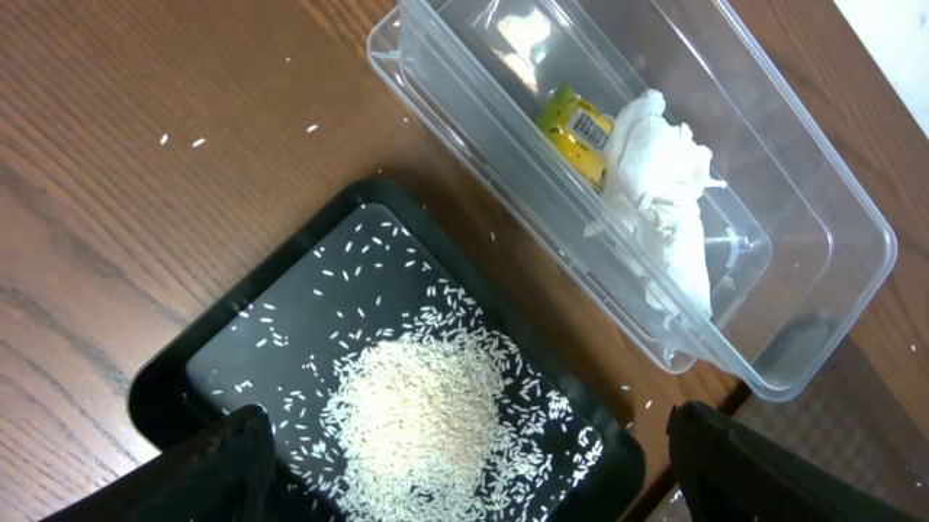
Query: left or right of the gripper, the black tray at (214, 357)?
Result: left
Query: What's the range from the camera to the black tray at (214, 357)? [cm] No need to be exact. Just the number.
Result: 28
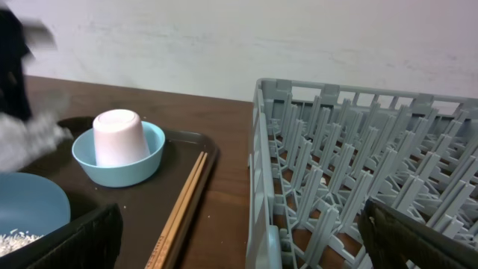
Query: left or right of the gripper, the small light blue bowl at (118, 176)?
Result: left
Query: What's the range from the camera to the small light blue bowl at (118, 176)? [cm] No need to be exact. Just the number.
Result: 31
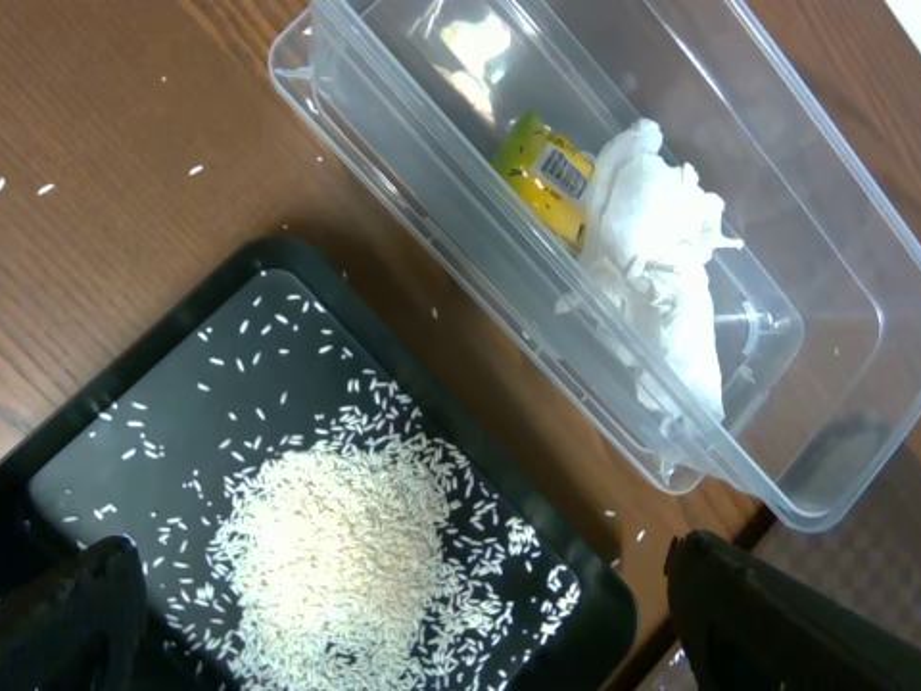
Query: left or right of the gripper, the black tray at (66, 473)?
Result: left
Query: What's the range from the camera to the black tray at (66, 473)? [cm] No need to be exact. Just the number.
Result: 28
